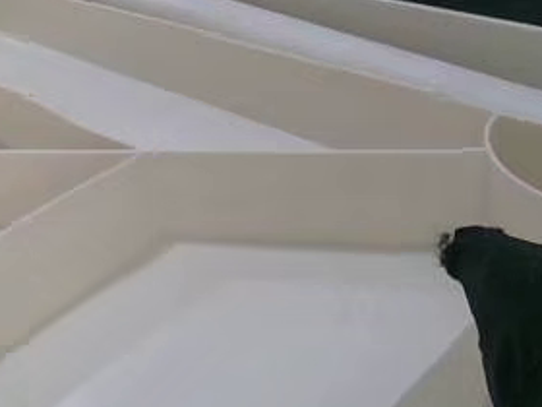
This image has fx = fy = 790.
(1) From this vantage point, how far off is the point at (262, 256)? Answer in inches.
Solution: It's 8.9 in away.
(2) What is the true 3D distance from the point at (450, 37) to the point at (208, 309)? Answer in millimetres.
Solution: roughly 125 mm
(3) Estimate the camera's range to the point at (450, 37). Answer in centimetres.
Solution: The camera is 26.9 cm from the point at (450, 37).
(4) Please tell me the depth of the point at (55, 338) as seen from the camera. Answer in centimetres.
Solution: I'd say 20.9 cm.
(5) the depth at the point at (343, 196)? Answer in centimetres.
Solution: That's 20.6 cm.
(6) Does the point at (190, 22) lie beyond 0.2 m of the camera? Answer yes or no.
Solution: yes
